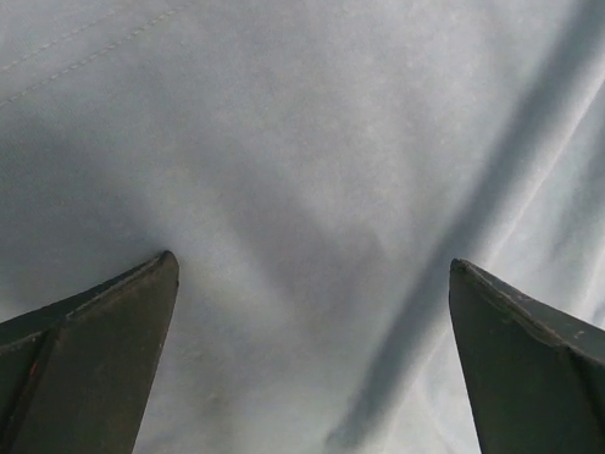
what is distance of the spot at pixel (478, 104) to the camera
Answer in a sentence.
In camera coordinates, the spot at pixel (478, 104) has a depth of 18.7cm.
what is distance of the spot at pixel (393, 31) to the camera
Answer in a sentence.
In camera coordinates, the spot at pixel (393, 31) has a depth of 16.0cm.
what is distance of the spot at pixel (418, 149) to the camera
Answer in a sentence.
In camera coordinates, the spot at pixel (418, 149) has a depth of 18.2cm.
